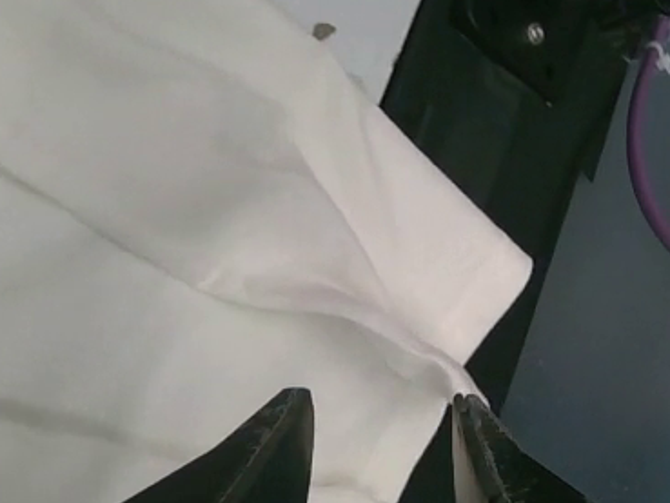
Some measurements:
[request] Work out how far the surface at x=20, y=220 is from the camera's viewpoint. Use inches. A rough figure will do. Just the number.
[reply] 8
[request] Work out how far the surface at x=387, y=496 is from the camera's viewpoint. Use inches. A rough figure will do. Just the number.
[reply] 11
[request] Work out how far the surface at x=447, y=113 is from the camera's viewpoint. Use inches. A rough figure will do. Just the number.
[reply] 11
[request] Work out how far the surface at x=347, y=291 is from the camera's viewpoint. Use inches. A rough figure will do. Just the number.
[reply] 10
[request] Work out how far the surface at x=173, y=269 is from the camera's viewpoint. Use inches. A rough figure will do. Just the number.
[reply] 9
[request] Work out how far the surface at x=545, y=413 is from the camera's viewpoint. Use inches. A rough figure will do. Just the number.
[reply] 13
